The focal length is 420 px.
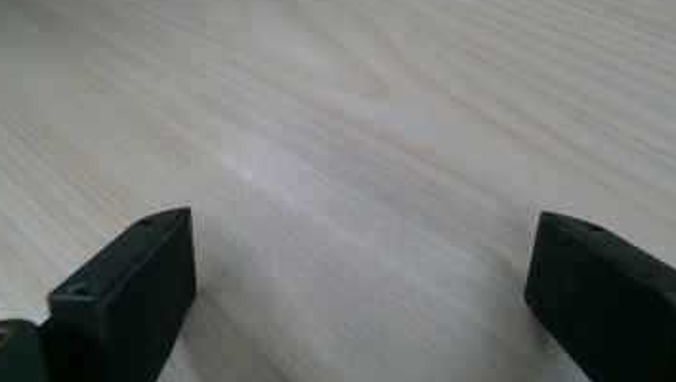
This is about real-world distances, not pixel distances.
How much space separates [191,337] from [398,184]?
66 mm

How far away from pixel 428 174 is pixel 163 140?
0.258 feet

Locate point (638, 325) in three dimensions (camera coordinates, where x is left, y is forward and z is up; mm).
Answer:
(-45, 64, -20)

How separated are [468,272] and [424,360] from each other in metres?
0.025

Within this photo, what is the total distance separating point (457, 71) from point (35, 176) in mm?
133

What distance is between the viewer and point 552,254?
3.24 inches

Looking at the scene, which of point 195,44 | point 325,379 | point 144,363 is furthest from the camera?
point 195,44

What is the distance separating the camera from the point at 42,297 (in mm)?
97

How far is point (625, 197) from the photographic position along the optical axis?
119 millimetres

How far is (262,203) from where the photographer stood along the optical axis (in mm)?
113

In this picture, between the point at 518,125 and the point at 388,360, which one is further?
the point at 518,125

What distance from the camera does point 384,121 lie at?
12.9 cm

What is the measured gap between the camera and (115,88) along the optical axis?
0.430ft

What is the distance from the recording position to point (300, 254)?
10.6 cm

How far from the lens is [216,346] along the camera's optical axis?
9.4cm

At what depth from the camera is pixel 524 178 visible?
4.75 inches

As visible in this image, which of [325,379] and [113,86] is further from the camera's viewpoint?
[113,86]

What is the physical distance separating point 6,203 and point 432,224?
0.116 metres

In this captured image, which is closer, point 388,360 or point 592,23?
point 388,360

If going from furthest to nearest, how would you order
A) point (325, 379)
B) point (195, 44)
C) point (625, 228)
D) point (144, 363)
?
point (195, 44) > point (625, 228) > point (325, 379) > point (144, 363)

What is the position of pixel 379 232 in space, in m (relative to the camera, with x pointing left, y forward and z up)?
(-0.011, 0.110, -0.011)

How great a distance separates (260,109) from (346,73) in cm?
3.1

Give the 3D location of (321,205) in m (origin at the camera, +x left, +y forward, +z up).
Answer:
(0.004, 0.113, -0.004)
